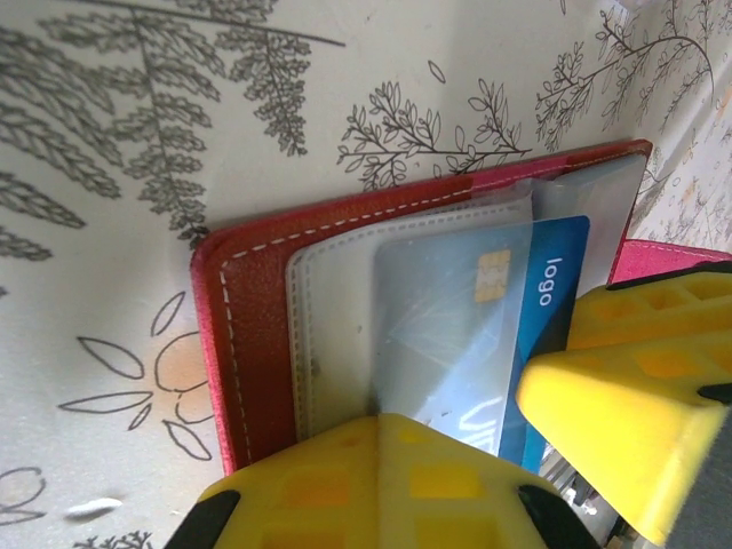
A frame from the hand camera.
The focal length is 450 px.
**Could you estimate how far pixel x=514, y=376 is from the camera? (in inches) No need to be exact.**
4 inches

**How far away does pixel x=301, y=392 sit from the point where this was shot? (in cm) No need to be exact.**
8 centimetres

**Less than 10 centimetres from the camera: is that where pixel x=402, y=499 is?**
Yep

